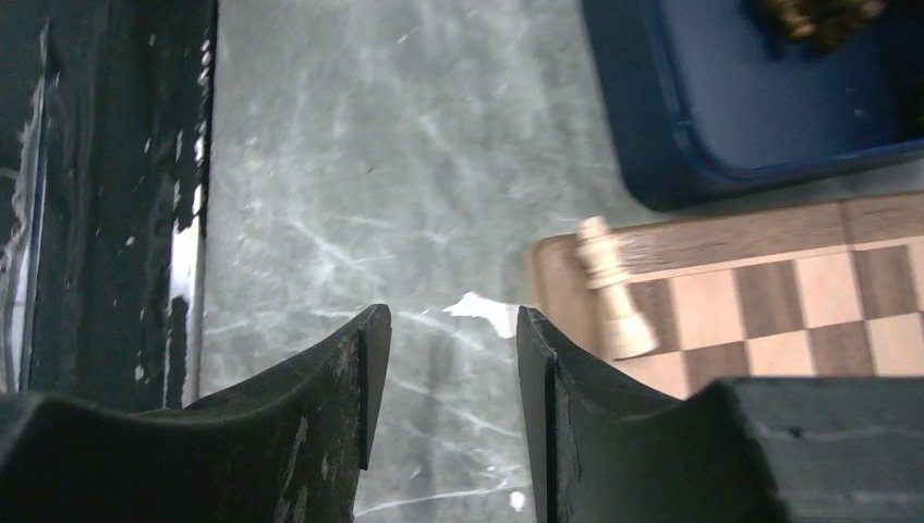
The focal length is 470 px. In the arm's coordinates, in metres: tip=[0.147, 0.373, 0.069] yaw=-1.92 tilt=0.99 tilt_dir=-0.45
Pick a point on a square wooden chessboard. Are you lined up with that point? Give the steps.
Square wooden chessboard: at (778, 293)
Spot straight below the gripper: (438, 316)
Gap right in the image: about 0.146 m
Gap up in the image: about 0.009 m
Image right, in the arm's axes = (cos(yaw), sin(yaw)) = (cos(-1.92), sin(-1.92)) = (-0.342, -0.940)
Image up, in the arm's axes = (-sin(yaw), cos(yaw)) = (0.940, -0.342)
Move = gap right * image right + gap up * image up = 0.146 * (-0.342, -0.940) + 0.009 * (0.940, -0.342) = (-0.041, -0.140) m
Target = tip + move = (0.147, 0.373) + (-0.041, -0.140) = (0.106, 0.233) m
Length of the move = sqrt((-0.041)^2 + (-0.140)^2) = 0.146 m
Lined up (within 0.02 m)? 0.146 >= 0.02, so no
